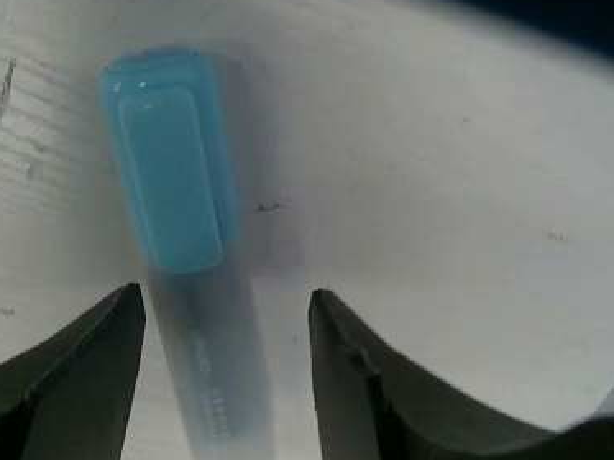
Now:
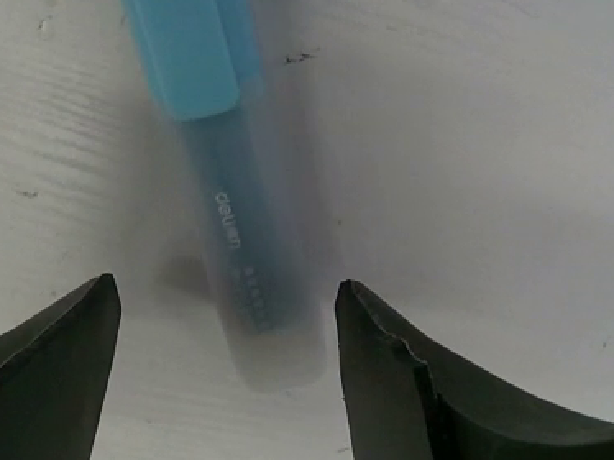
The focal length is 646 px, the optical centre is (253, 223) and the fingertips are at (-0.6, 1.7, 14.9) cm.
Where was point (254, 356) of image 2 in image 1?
[214, 458]
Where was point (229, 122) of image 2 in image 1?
[209, 273]
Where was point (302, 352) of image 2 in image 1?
[257, 455]
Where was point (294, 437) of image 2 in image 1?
out of view
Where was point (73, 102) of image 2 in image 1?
[55, 235]
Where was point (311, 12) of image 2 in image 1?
[284, 169]
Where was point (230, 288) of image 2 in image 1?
[198, 408]
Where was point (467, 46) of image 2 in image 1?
[417, 204]
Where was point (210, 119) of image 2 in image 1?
[195, 273]
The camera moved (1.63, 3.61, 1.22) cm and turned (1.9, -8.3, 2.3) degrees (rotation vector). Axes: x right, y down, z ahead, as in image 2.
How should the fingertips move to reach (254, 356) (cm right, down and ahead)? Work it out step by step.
Same point in image 1: (214, 458)
Lens distortion: small
Without the rotation = (214, 458) rotated by (-1.9, 8.3, -2.3) degrees = (318, 483)
Parallax in y = 483 - 356 = 127 px
Pixels from centre = 483 - 223 = 260 px
Depth = (focal length * move down - pixels from centre * move ahead) / parallax = (646 * 3.61 - 260 * 1.22) / 127 = (2332.06 - 317.2) / 127 = 2014.86 / 127 = 15.9 cm
Right of the camera = (x - centre x) * depth / focal length = (254 - 253) * 15.9 / 646 = 0.0 cm
Down from the camera = (y - centre y) * depth / focal length = (356 - 223) * 15.9 / 646 = 3.3 cm
Offset = (right, down, depth) - fingertips = (0.0, 3.3, 15.9) - (-0.6, 1.7, 14.9) = (0.6, 1.6, 1.0) cm
Between the fingers? maybe
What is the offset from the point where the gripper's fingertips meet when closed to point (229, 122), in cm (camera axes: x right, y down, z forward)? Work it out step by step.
Same point in image 1: (209, 273)
Lens distortion: small
Without the rotation = (209, 273) rotated by (-1.9, 8.3, -2.3) degrees = (305, 295)
Parallax in y = 295 - 122 = 173 px
Pixels from centre = 295 - 223 = 72 px
Depth = (focal length * move down - pixels from centre * move ahead) / parallax = (646 * 3.61 - 72 * 1.22) / 173 = (2332.06 - 87.84) / 173 = 2244.22 / 173 = 13.0 cm
Right of the camera = (x - centre x) * depth / focal length = (229 - 253) * 13.0 / 646 = -0.5 cm
Down from the camera = (y - centre y) * depth / focal length = (122 - 223) * 13.0 / 646 = -2.0 cm
Offset = (right, down, depth) - fingertips = (-0.5, -2.0, 13.0) - (-0.6, 1.7, 14.9) = (0.1, -3.7, -1.9) cm
Between the fingers? no
